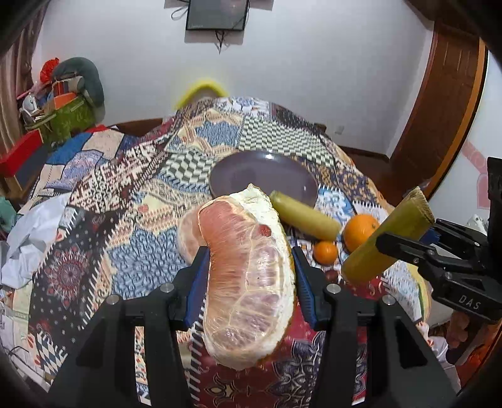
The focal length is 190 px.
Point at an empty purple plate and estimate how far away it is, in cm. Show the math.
Position in the image: (238, 179)
Opposite edges: (210, 171), (315, 180)
Size in the image = sqrt((315 - 210)^2 + (180 - 171)^2) = 105 px
True size ≈ 19.8 cm
Depth = focal length * true size / size in the image = 190 * 19.8 / 105 = 35.8 cm
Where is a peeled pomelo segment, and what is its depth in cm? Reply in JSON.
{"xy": [248, 276], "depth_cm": 9.6}
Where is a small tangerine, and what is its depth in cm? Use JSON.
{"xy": [326, 253], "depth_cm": 23.0}
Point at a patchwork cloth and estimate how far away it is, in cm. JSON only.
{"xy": [141, 195], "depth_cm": 25.9}
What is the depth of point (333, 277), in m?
0.215
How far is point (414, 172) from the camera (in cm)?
151.3
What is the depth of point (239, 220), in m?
0.121
